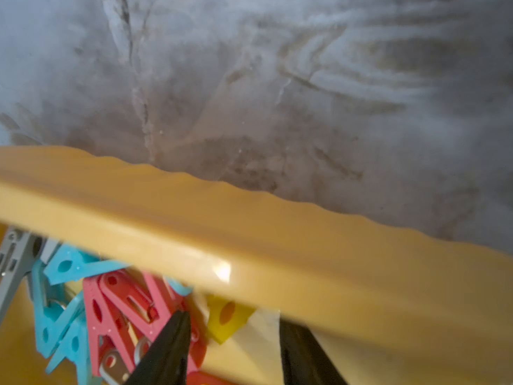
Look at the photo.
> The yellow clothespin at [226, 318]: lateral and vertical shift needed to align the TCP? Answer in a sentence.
Move the gripper 4 mm left and 5 mm up.
